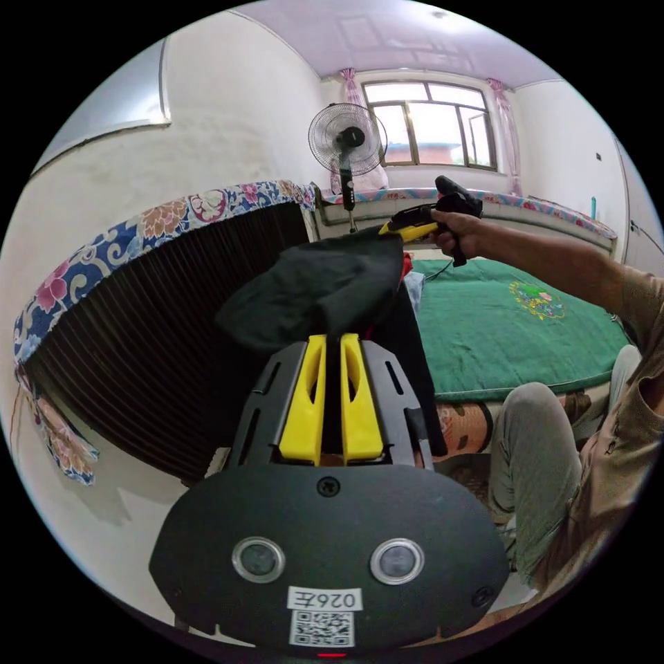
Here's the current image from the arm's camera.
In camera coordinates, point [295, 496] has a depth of 0.044 m.
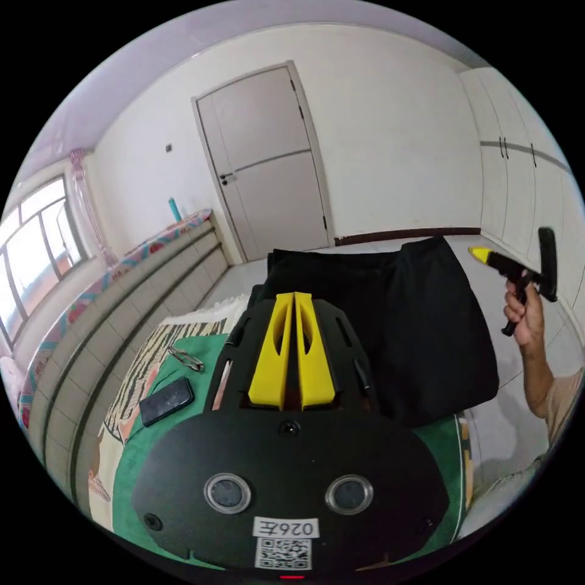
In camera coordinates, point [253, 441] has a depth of 0.043 m.
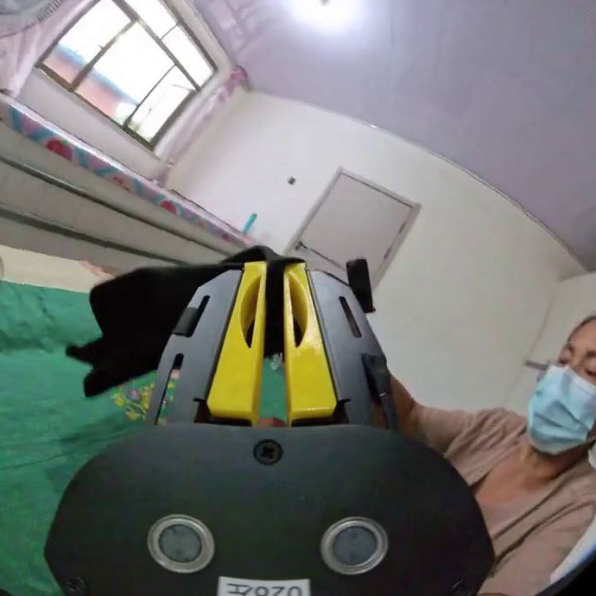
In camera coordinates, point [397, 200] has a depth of 2.834 m.
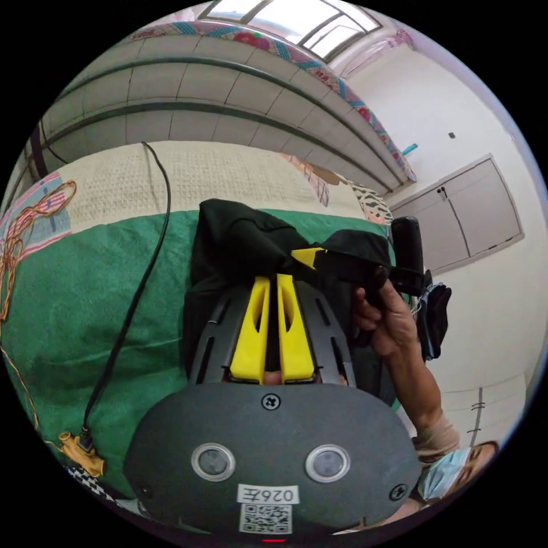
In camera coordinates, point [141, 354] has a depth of 0.147 m.
